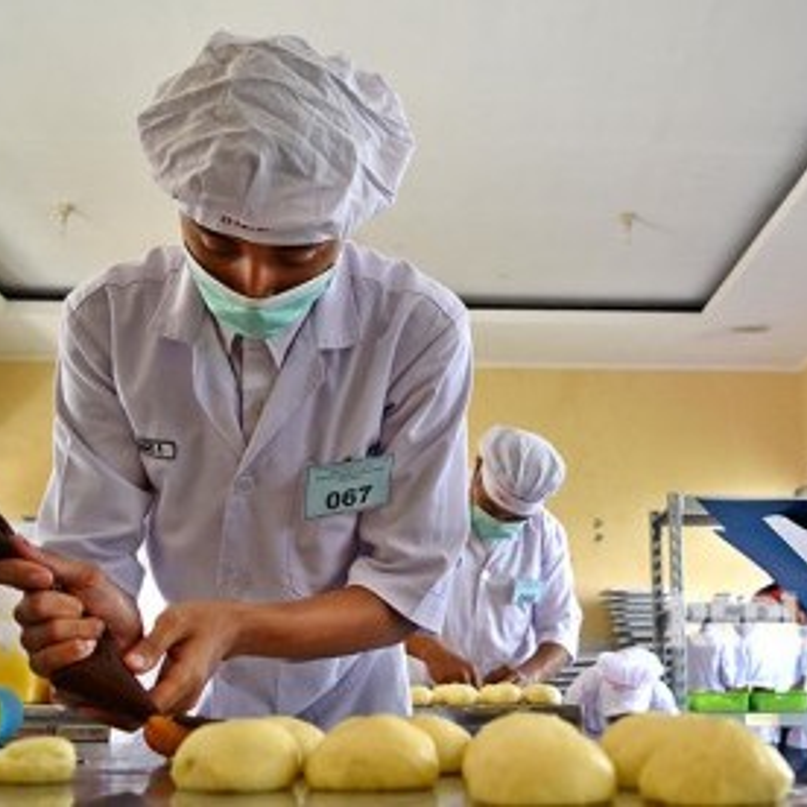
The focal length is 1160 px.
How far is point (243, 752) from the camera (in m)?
0.913
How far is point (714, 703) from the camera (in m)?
3.880
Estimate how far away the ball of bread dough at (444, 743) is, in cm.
104.2
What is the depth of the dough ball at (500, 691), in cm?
314.8
